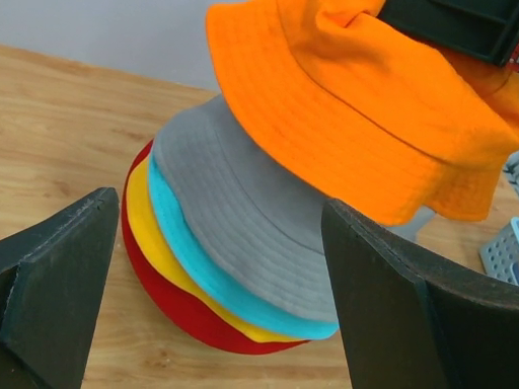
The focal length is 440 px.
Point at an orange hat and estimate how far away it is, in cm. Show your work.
Location: (391, 120)
Edge pixels: (297, 176), (408, 37)
Size in pixels = √((408 − 297)² + (176 − 37)²) = 178 px
Real size ≈ 9.8 cm
Depth = focal length × real size / size in pixels = 440 × 9.8 / 178 = 24.2 cm
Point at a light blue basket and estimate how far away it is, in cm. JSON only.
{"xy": [505, 254], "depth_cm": 62.4}
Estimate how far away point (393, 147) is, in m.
0.244
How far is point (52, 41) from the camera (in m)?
0.644
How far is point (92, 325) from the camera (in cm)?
12.4
